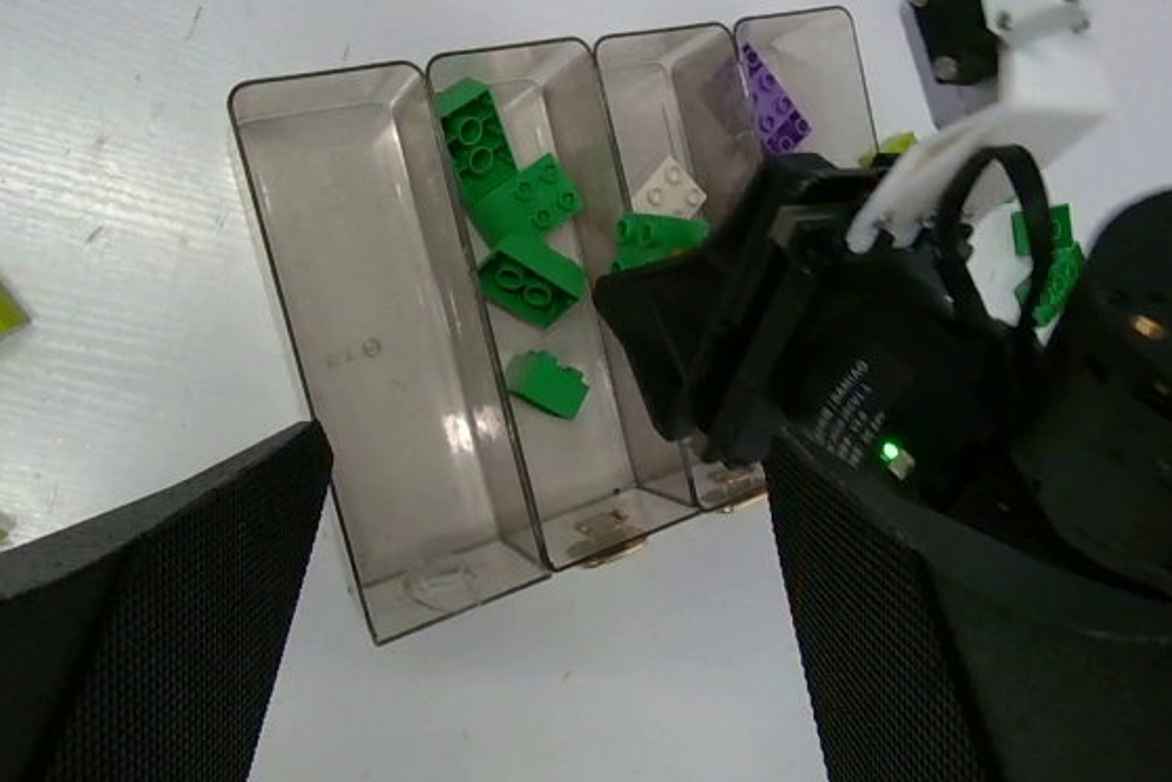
Suppose the purple brick at [780, 126] is dragged straight away from the dark green lego at [529, 279]. Which way does it move in the camera's view, left or right?
right

Suppose the purple brick at [780, 126] gets nudged to the left in the picture; would it end up more centred?
yes

